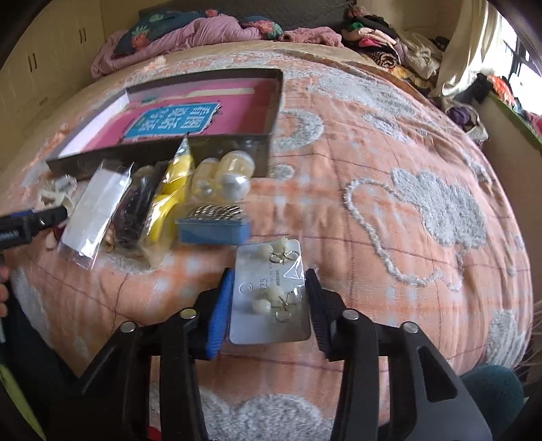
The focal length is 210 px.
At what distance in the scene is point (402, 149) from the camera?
0.199 m

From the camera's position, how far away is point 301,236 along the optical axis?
0.135 meters

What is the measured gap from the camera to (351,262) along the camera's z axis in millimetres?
123

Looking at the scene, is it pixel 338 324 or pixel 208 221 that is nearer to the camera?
pixel 338 324

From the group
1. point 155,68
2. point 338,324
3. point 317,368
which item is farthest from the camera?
point 155,68

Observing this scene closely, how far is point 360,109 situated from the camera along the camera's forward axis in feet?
0.849

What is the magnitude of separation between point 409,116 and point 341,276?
0.342m

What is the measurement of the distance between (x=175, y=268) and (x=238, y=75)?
30.8 cm

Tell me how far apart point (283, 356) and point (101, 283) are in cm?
13.4

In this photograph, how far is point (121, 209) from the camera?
128 mm

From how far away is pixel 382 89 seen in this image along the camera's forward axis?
1.170ft

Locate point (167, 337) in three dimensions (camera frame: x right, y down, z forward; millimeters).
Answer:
(-37, 41, 60)

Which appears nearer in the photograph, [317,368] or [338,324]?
[338,324]

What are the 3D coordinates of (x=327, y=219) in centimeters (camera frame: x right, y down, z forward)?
(4.1, -0.2, 14.1)

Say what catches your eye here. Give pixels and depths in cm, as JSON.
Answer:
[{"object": "yellow bag", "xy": [171, 201], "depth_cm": 11.5}, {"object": "blue tin", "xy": [214, 228], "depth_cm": 12.0}]

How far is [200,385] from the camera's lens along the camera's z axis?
8.7 cm

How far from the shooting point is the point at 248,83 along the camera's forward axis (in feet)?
0.920

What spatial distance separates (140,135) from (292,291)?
0.246 metres
